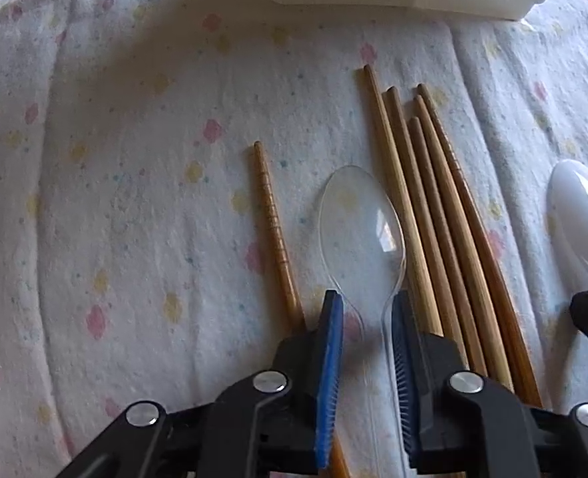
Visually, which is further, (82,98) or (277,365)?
(82,98)

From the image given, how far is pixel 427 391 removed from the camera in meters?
0.08

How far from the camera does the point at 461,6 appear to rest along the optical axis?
15.5 cm

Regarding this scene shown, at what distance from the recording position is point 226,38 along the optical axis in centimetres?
15.2

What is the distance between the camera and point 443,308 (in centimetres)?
13.1

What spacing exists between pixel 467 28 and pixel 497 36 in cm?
1.6

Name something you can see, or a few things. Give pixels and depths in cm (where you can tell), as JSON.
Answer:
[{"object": "single chopstick", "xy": [276, 228], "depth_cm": 13.6}, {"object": "clear plastic spoon", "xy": [365, 221]}]

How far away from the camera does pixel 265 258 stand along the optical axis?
13.5 centimetres

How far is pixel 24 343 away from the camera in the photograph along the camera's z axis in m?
0.12

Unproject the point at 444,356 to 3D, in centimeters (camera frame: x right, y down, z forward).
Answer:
(3.3, 2.8, 8.7)

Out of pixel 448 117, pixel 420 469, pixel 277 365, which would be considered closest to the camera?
pixel 420 469

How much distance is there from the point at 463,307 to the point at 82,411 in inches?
5.47

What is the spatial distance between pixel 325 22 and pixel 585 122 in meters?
0.13

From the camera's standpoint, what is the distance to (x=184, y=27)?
0.15 m

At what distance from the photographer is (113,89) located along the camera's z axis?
0.481 ft

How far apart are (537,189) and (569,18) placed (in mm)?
116

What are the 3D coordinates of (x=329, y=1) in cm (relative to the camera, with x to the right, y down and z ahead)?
(1.2, -10.2, 15.6)

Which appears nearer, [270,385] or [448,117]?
[270,385]
